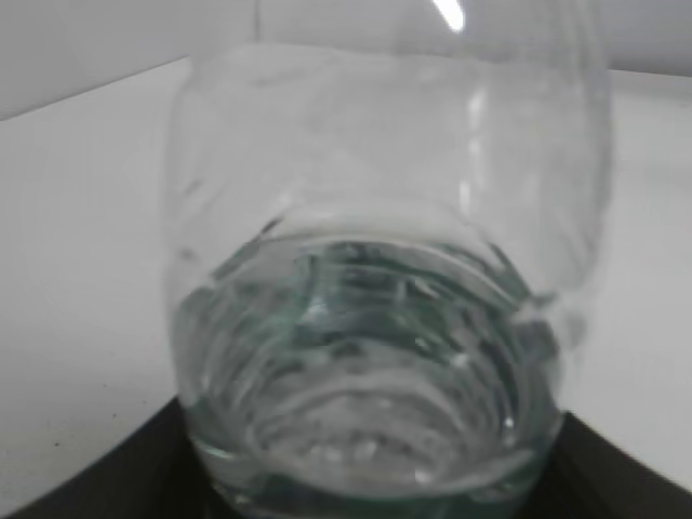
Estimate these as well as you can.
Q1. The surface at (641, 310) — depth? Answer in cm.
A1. Approximately 21.9cm.

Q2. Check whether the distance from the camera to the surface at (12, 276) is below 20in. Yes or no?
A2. Yes.

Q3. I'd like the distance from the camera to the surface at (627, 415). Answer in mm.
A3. Approximately 172mm.

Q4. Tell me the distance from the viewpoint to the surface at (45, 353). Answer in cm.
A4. Approximately 19.2cm.

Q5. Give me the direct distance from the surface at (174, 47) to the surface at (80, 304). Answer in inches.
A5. Approximately 17.4in.

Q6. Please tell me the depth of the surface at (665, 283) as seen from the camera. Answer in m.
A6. Approximately 0.236m.

